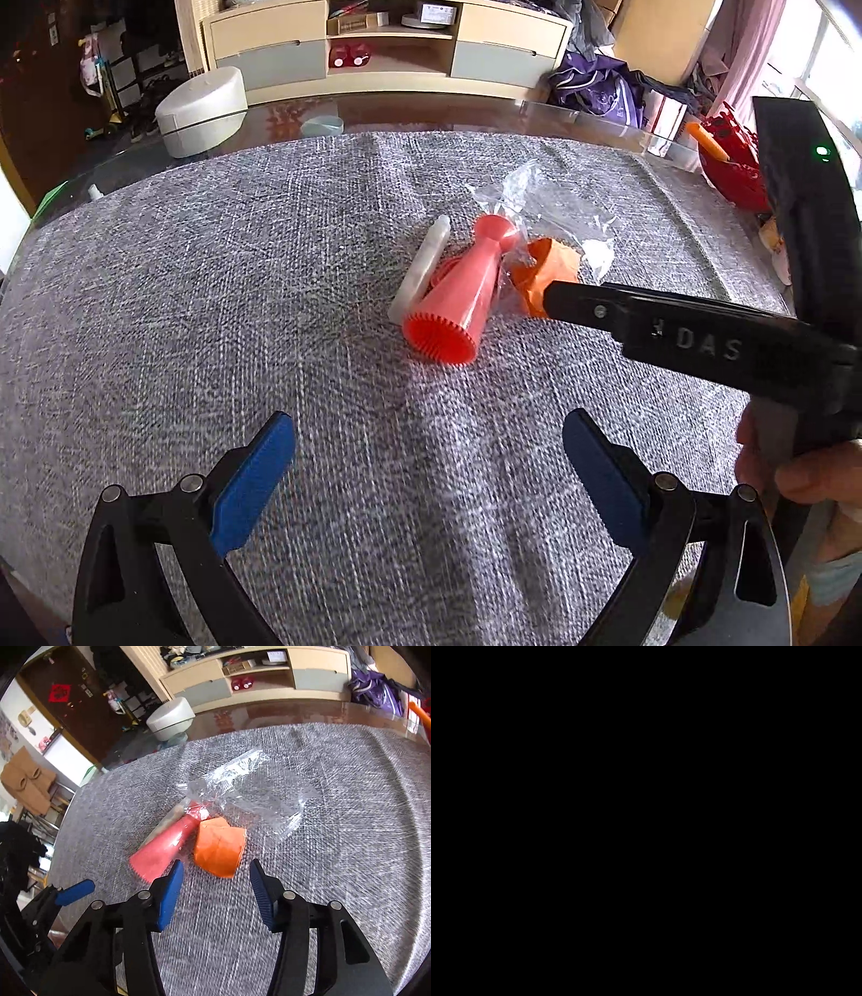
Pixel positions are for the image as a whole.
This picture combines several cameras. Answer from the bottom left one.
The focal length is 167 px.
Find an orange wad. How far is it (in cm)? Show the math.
Position in the image: (219, 852)
Edges: (210, 872), (226, 821)
Apparent span = √((226 - 210)² + (872 - 821)²) = 53 px
Physical span ≈ 4.4 cm
Depth = focal length × physical span / apparent span = 167 × 4.4 / 53 = 13.9 cm
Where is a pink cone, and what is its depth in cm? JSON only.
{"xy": [164, 848], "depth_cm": 14.8}
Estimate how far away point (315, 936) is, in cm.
9.2
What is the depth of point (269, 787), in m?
0.168
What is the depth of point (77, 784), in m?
1.209
